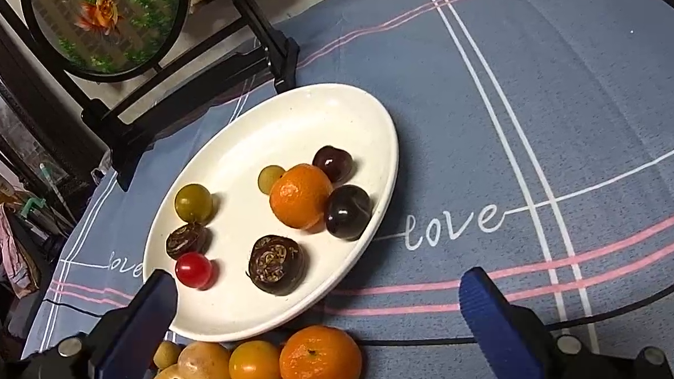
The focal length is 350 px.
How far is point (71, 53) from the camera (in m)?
0.433
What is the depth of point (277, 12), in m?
1.043
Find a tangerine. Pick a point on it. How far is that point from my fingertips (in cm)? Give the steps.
Where the fingertips would meet: at (323, 270), depth ≈ 12.9 cm
Tangerine: at (297, 198), depth ≈ 23.3 cm
Ahead = object depth − fingertip depth = 23.3 − 12.9 = 10.4 cm
Right of the fingertips ≈ -1.6 cm
Down from the fingertips ≈ -2.0 cm
Distance = √(ahead² + right² + down²) = √(10.4² + (-1.6)² + (-2.0)²) = 10.7 cm
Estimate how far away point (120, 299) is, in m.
0.327
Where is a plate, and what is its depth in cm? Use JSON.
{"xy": [285, 132], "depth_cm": 35.2}
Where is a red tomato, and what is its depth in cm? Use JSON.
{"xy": [193, 268], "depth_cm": 26.1}
